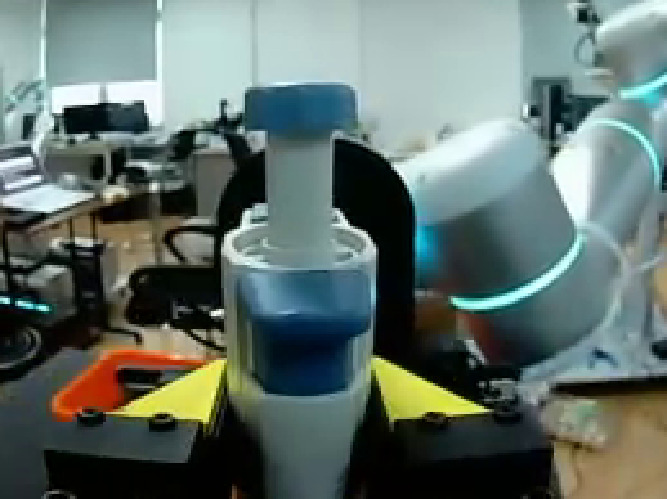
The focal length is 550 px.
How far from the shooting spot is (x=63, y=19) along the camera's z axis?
16.785ft

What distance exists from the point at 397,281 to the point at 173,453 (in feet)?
0.395

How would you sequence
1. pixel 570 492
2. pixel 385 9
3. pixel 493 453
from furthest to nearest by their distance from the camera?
pixel 385 9, pixel 570 492, pixel 493 453

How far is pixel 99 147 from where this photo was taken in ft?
16.606

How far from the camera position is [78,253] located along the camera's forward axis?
2.613 m

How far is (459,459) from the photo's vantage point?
0.260ft

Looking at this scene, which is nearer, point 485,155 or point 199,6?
point 485,155

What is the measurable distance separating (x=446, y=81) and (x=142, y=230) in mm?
3131

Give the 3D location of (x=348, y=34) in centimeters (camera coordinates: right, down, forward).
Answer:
(16.6, -203.2, 491.8)

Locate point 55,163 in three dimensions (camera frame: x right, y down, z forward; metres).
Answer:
(-2.843, -0.811, 5.042)

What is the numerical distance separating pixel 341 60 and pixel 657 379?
13.269ft

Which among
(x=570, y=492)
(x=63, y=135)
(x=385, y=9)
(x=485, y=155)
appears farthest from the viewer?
(x=63, y=135)

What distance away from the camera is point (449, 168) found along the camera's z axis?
1.049ft

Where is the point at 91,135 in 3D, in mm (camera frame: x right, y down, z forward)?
(-2629, -1189, 5439)

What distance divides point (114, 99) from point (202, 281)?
174.08 inches

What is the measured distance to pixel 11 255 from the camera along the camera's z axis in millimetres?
2610

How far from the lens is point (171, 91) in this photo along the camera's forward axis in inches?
206.00

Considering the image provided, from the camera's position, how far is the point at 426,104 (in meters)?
5.050

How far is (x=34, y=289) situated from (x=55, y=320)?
18.3 cm

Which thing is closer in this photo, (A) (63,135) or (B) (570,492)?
(B) (570,492)

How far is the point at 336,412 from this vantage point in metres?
0.092

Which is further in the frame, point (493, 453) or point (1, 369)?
point (1, 369)

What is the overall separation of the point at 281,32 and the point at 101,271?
10.854 feet
